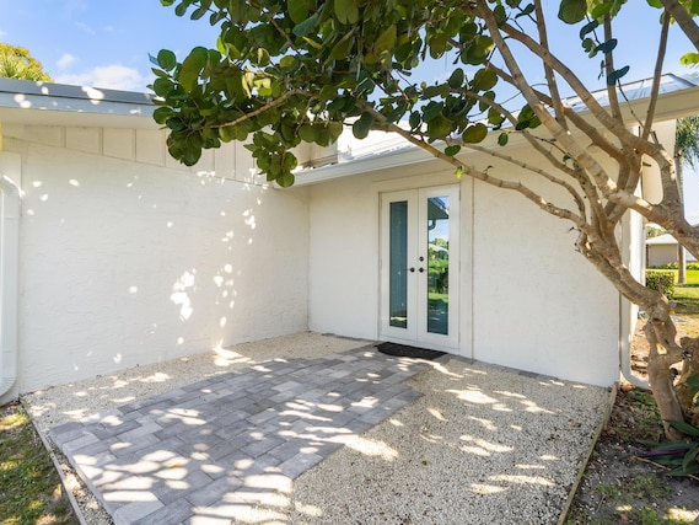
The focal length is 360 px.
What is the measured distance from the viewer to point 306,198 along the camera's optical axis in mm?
7894

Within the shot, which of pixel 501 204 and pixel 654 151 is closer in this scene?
pixel 654 151

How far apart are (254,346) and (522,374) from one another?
14.6 ft

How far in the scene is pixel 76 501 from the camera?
254cm

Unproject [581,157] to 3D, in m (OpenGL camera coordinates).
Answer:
(1.53, 0.69, -2.37)

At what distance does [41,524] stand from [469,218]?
565 cm

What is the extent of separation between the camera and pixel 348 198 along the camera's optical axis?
7321 mm

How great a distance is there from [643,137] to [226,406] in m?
4.53

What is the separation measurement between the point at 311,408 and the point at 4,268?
3.86 meters

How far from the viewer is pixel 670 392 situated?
3001mm

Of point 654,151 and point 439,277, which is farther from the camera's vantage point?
point 439,277

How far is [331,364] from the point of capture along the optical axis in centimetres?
544

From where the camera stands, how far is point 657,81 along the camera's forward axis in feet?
9.03

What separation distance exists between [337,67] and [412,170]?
4.35 meters

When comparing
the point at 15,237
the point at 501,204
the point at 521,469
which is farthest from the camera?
the point at 501,204

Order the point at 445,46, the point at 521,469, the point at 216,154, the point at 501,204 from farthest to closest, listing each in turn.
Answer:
1. the point at 216,154
2. the point at 501,204
3. the point at 521,469
4. the point at 445,46

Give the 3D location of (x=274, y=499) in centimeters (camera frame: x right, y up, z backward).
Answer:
(-51, -162, -247)

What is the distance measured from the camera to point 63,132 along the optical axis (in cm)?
465

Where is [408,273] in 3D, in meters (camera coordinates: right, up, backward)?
(1.05, -0.20, -6.48)

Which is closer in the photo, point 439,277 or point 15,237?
point 15,237

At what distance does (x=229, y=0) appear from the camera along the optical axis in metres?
1.88

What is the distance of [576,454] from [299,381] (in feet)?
10.1

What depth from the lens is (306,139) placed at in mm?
2479
